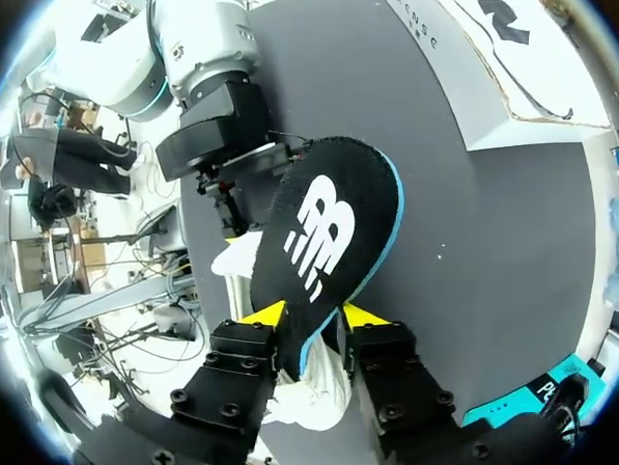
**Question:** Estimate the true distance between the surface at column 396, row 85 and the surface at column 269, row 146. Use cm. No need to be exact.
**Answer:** 18 centimeters.

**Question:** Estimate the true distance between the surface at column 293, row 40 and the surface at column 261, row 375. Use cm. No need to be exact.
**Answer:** 38 centimeters.

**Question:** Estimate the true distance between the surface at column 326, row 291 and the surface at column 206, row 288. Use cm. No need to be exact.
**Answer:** 27 centimeters.

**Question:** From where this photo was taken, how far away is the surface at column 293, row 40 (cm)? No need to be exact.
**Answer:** 24 centimeters.

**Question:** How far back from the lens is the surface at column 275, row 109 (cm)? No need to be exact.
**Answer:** 25 centimeters.

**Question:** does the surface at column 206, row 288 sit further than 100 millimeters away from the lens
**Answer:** Yes.

